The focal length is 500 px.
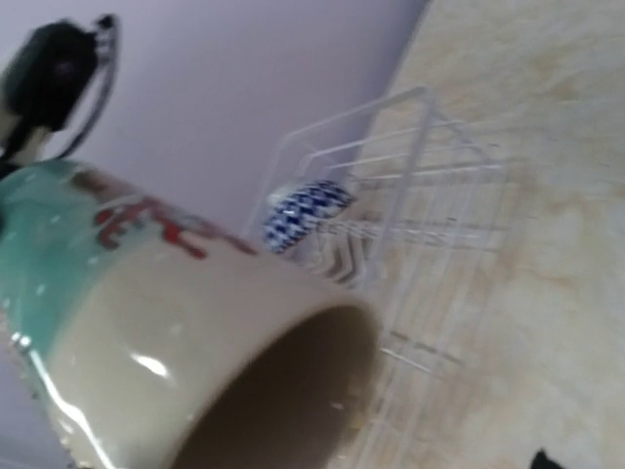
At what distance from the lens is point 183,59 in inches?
24.75

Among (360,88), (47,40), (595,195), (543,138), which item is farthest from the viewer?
(360,88)

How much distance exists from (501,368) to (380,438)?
13.6cm

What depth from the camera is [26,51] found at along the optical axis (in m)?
0.215

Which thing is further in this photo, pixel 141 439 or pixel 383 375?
pixel 383 375

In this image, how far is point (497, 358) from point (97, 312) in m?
0.303

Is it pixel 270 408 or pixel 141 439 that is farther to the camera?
pixel 270 408

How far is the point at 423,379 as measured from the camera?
396 millimetres

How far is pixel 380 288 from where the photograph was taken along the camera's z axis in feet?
1.662

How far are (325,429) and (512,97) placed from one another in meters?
0.394

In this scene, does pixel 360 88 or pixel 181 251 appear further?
pixel 360 88

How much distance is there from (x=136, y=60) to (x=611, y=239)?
57.3 cm

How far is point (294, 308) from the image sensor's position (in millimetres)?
100

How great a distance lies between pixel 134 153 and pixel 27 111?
422 millimetres

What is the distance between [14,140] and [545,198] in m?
0.352

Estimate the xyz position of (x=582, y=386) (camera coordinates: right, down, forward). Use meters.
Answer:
(0.164, 0.091, 0.269)

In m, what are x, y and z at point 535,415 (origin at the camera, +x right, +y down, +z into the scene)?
(0.145, 0.115, 0.289)

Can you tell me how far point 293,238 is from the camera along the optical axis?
50.2 centimetres

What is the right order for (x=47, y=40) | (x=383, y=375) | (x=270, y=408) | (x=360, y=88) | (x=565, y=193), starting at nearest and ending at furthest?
(x=270, y=408) → (x=47, y=40) → (x=565, y=193) → (x=383, y=375) → (x=360, y=88)

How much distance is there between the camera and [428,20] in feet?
2.166

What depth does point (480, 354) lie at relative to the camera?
35.3cm

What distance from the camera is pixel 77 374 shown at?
0.330ft

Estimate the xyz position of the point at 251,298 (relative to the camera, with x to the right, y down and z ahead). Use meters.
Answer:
(-0.012, 0.013, 0.103)
